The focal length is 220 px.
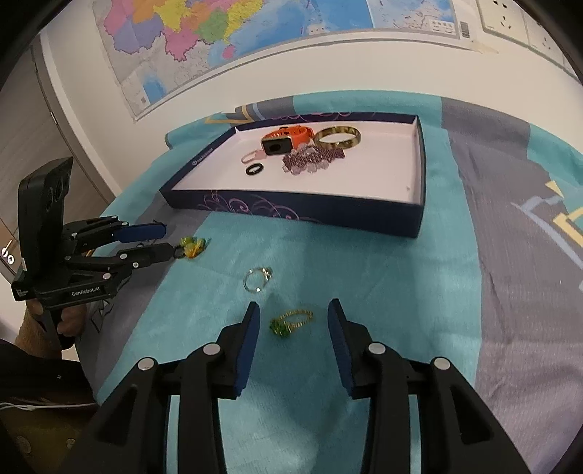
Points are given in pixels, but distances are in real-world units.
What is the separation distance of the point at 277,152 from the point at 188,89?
385 mm

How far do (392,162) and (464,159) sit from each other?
9.3 centimetres

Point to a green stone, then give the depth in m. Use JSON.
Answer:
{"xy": [290, 323], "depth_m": 0.131}

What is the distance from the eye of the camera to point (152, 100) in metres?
0.453

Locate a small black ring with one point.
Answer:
(254,170)

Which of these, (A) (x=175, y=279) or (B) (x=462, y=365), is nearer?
(B) (x=462, y=365)

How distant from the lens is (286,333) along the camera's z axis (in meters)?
0.125

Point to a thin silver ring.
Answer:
[257, 281]

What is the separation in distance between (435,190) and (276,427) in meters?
0.217

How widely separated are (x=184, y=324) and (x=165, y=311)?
0.095 ft

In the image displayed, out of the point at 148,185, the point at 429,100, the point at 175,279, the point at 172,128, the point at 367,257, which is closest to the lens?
the point at 367,257

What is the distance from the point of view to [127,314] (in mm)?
172

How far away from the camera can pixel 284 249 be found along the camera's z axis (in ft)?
0.558

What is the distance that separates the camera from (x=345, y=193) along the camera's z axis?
0.632 ft

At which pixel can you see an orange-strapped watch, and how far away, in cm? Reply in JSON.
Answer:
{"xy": [281, 140], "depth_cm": 25.3}

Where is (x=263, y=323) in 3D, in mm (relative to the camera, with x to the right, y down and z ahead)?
(-18, 45, 136)

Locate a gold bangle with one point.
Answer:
(338, 137)

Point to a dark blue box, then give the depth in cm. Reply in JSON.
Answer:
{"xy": [364, 215], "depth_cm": 14.8}

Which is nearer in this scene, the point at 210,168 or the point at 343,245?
the point at 343,245

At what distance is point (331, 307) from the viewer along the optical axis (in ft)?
0.369

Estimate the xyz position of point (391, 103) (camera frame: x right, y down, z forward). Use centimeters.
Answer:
(15.4, -23.2, 26.6)

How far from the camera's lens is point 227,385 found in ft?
0.204

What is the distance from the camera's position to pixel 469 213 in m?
0.141
